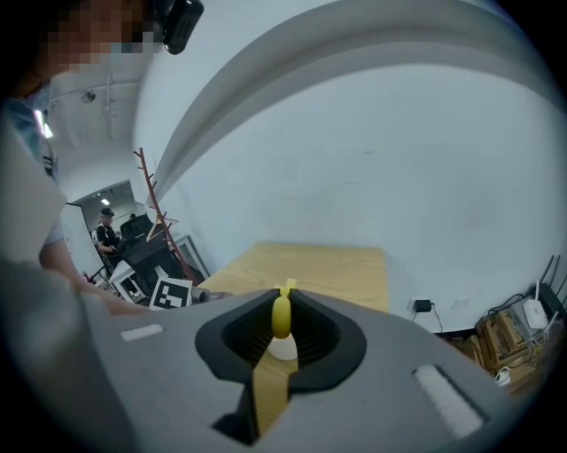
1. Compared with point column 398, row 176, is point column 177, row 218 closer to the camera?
no
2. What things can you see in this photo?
I can see black gripper jaws, a yellow object, a wooden table, a coat rack, a black-and-white marker, some cables and people.
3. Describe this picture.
A wide-angle view from a gripper shows a yellow object at its black jaws, with a wooden table against a white wall ahead, a person close by on the left and another in the background.
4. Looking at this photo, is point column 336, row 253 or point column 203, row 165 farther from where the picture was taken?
point column 203, row 165
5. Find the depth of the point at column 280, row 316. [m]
0.084 m
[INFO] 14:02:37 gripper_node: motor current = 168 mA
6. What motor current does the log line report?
The log line reports a motor current of 168 mA.
